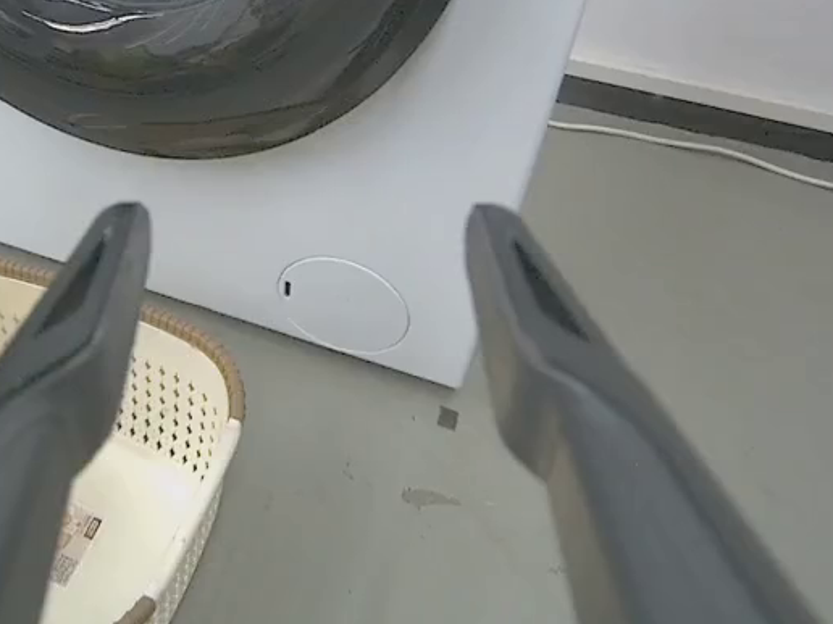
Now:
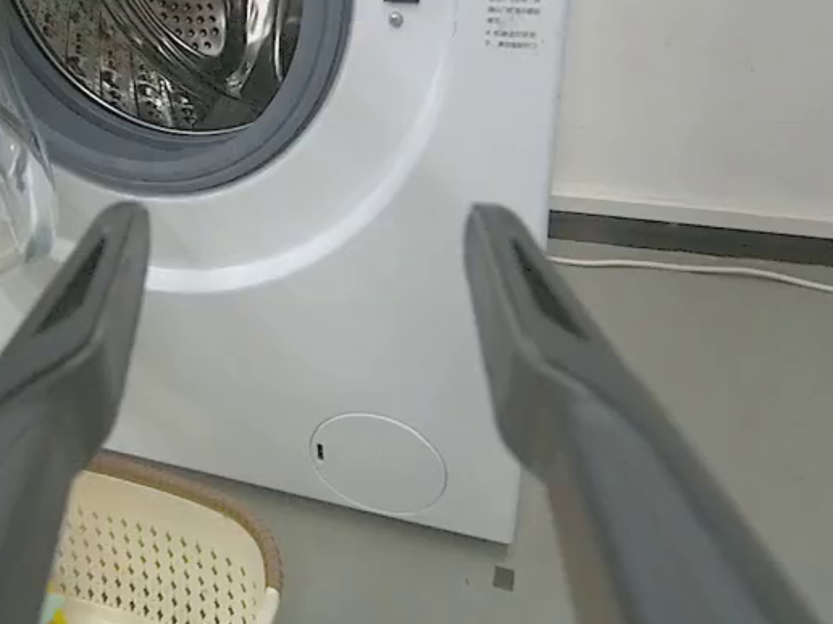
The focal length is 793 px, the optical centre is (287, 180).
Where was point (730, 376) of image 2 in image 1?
[688, 252]
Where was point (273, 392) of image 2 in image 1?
[248, 230]
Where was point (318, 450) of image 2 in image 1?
[286, 287]
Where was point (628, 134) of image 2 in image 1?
out of view
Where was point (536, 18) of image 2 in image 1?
out of view
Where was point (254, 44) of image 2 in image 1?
out of view
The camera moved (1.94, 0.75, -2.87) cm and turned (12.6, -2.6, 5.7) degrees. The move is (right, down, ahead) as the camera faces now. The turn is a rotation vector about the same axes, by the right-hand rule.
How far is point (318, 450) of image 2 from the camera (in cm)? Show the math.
Same point in image 1: (286, 287)
Lens distortion: small
Corrected for the turn = (286, 287) rotated by (-12.6, 2.6, -5.7) degrees = (343, 471)
Disparity in x = 343 - 318 = 25 px
Pixels from centre = 343 - 287 = 56 px
Depth = (focal length * move right - pixels from centre * move ahead) / disparity = (793 * 1.94 - 56 * (-2.87)) / 25 = (1538.42 - (-160.72)) / 25 = 1699.14 / 25 = 68.0 cm
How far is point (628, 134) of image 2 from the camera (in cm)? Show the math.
Same point in image 1: out of view, so can't triangulate
Depth ~ 101.0 cm
